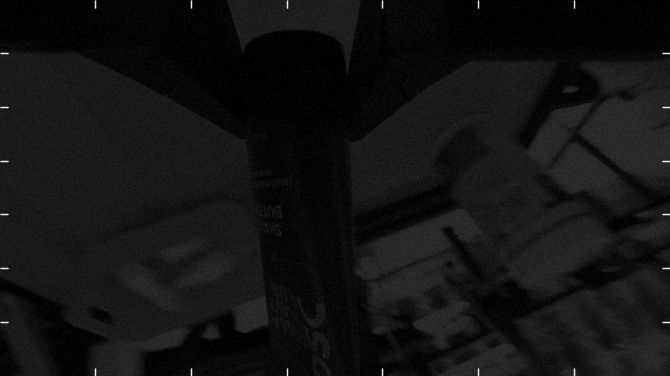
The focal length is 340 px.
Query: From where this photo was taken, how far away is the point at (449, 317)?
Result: Roughly 292.7 cm
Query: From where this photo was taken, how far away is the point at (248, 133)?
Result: Roughly 9.3 cm
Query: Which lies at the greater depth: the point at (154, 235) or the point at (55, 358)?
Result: The point at (55, 358)
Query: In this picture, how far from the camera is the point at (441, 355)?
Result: Roughly 285.1 cm
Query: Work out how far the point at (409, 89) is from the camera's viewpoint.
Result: Roughly 7.0 cm
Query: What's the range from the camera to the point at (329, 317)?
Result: Roughly 8.7 cm
